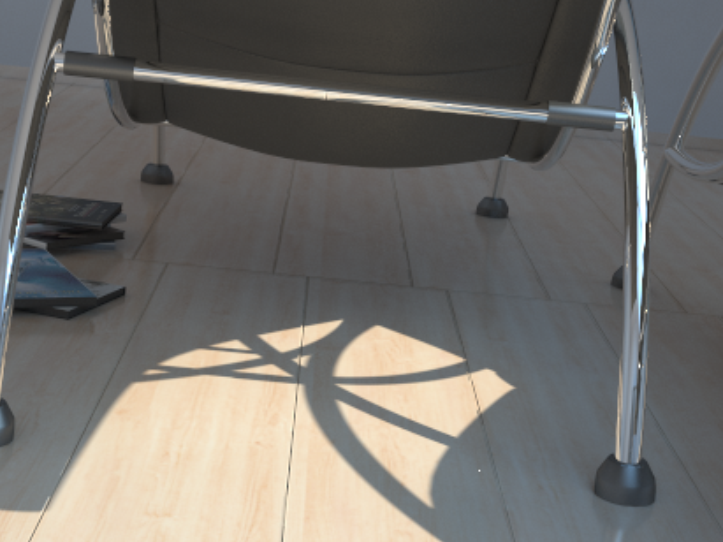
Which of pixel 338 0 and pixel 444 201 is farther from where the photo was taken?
pixel 444 201

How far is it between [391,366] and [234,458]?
0.48 meters

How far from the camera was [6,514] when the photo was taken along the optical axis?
64.6 inches

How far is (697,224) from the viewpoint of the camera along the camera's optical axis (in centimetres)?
371

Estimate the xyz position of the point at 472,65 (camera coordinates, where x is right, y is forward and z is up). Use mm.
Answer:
(159, 2217, 293)

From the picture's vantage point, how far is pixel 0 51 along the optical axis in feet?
16.3

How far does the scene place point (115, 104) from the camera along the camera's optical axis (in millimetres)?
2197

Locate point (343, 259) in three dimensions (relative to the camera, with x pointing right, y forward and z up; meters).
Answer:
(-0.03, 2.95, 0.02)

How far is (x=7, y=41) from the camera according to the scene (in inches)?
196

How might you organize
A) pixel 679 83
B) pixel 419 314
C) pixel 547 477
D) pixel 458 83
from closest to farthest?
pixel 547 477 < pixel 458 83 < pixel 419 314 < pixel 679 83

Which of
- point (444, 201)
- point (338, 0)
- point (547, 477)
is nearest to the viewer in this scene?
point (547, 477)

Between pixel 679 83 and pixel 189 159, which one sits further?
pixel 679 83

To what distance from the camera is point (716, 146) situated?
5.08 meters

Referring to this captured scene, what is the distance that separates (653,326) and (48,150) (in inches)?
67.2

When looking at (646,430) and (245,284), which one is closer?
(646,430)

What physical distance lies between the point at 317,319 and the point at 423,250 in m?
0.63

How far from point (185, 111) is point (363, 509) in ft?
2.83

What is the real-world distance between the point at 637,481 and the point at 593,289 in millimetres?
1105

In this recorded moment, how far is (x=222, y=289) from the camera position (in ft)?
8.66

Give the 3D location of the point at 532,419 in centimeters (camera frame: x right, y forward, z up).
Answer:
(23, 212, -20)

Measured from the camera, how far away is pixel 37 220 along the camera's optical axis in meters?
2.78

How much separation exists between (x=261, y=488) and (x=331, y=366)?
0.50m

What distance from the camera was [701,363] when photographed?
2.49 meters
